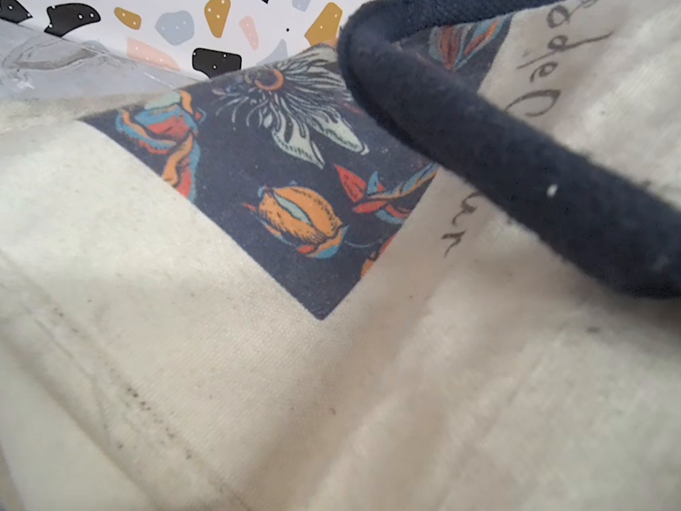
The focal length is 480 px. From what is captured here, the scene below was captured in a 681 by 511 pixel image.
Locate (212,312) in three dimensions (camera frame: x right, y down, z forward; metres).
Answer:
(-0.032, 0.014, 0.116)

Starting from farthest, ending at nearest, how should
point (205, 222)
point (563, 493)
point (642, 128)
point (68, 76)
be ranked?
point (68, 76) → point (205, 222) → point (642, 128) → point (563, 493)

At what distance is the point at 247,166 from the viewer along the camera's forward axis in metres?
0.15

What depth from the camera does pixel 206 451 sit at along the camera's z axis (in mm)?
95

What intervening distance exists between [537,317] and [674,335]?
0.02 metres

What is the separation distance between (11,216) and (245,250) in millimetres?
57

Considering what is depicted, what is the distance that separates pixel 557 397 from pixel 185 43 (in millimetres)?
557

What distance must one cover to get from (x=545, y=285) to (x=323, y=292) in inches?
2.19

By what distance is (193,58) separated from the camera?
549 millimetres

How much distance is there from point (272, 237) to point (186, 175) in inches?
1.25

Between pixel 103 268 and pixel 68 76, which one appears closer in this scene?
pixel 103 268

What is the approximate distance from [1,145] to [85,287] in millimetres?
49

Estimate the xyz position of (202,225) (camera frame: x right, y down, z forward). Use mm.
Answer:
(-38, -7, 130)

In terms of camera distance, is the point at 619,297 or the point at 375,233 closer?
the point at 619,297

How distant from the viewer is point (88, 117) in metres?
0.14

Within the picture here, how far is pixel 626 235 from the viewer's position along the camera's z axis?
71mm

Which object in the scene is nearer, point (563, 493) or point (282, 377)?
point (563, 493)

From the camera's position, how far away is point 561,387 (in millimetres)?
71

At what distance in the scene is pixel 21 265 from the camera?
108 mm

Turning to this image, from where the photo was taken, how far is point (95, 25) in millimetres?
497

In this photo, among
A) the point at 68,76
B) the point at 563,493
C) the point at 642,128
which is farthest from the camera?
the point at 68,76

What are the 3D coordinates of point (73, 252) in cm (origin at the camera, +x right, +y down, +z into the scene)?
(-6.5, 0.0, 11.4)

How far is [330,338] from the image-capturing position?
113 millimetres
